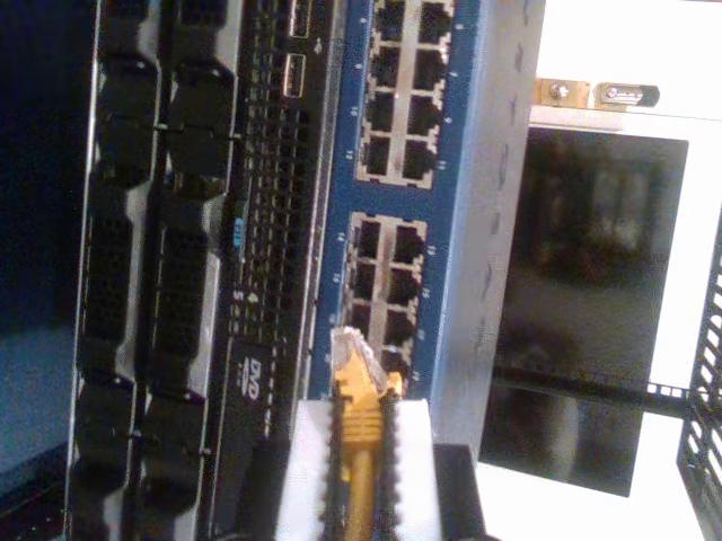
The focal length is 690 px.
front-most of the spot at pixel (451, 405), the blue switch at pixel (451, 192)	the blue switch at pixel (451, 192)
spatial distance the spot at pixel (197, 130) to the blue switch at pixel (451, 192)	8.7 cm
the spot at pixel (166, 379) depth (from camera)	23.9 cm
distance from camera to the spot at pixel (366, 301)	23.2 cm
